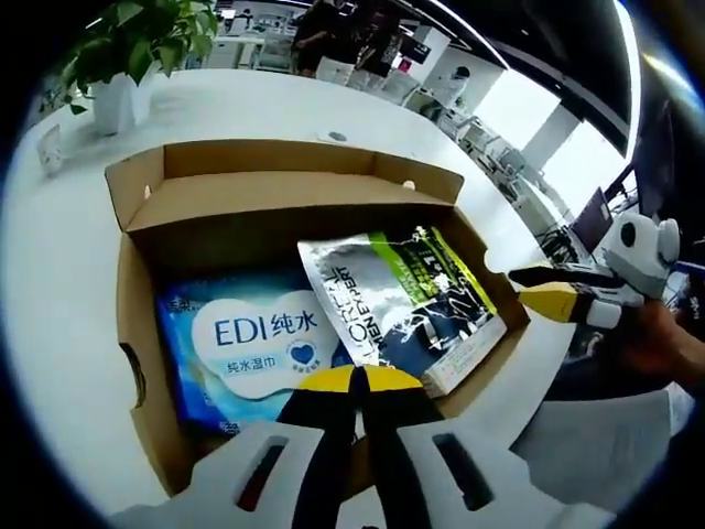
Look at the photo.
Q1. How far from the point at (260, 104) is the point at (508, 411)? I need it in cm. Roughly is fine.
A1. 74 cm

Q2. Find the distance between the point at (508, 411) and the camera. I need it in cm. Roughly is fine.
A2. 22 cm

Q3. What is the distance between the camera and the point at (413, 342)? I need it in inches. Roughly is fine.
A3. 6 in

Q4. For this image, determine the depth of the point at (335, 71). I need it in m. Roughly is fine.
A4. 1.81 m

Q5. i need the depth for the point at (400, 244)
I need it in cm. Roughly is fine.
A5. 21 cm

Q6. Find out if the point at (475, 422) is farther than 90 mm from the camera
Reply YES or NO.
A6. YES

